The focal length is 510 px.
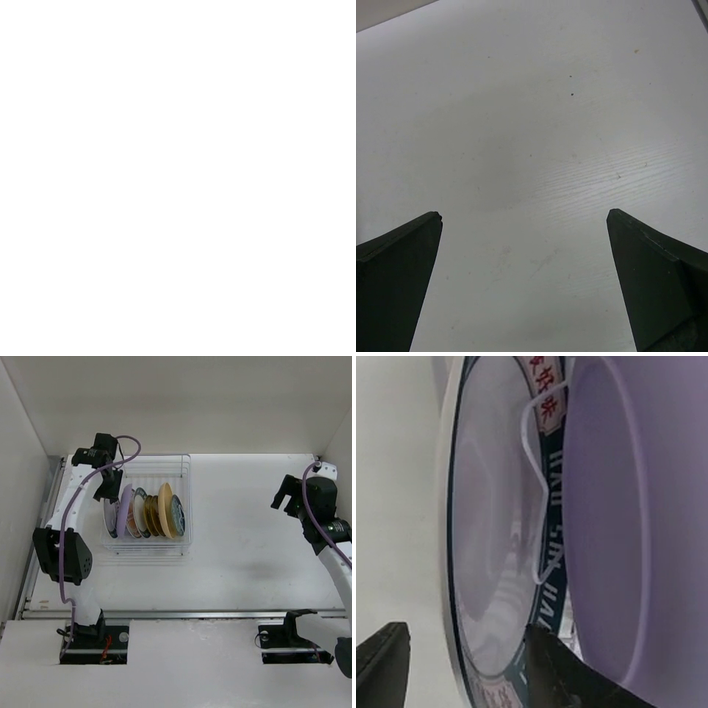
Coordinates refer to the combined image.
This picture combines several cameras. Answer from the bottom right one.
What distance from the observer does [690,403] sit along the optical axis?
12.2 centimetres

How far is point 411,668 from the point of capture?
1.241 feet

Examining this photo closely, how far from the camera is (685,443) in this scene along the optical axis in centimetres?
12.3

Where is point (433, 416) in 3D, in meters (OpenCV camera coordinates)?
(-0.058, -0.067, 0.300)

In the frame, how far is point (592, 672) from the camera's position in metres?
0.101

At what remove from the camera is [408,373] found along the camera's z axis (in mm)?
292

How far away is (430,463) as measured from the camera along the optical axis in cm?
31.2

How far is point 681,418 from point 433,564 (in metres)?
0.243

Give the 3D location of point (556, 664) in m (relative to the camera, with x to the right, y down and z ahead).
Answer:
(0.005, 0.028, 0.105)

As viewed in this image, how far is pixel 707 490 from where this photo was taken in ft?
0.390

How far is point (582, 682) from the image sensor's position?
0.095 m

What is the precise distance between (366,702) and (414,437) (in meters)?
0.237

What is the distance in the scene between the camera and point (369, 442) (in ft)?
1.022

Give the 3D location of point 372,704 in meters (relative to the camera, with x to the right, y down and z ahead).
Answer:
(-0.032, 0.034, 0.096)
